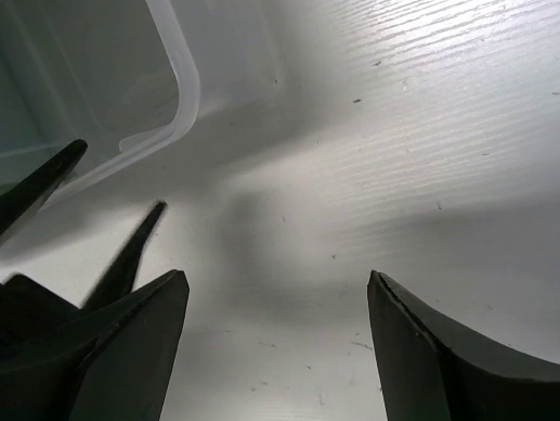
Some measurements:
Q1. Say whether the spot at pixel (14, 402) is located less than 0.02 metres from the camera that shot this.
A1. nope

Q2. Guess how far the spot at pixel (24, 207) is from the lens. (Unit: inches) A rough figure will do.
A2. 7 inches

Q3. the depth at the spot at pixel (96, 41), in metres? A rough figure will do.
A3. 0.31 metres

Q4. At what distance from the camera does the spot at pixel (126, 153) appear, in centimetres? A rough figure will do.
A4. 33 centimetres

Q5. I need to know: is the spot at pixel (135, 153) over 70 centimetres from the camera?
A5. nope

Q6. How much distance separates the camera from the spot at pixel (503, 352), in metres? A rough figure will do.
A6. 0.08 metres

